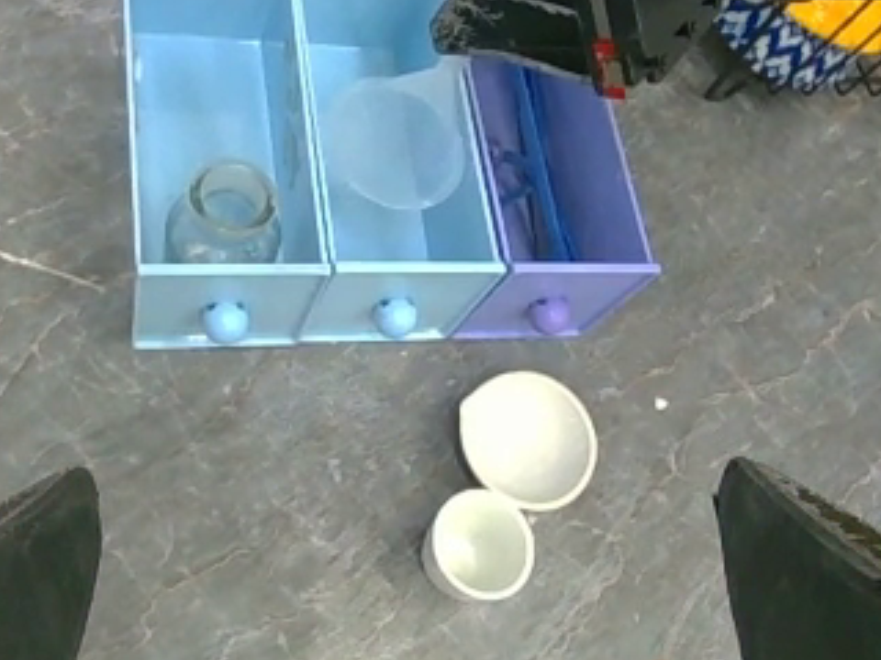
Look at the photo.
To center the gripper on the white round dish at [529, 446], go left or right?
right

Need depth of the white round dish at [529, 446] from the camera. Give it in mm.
493

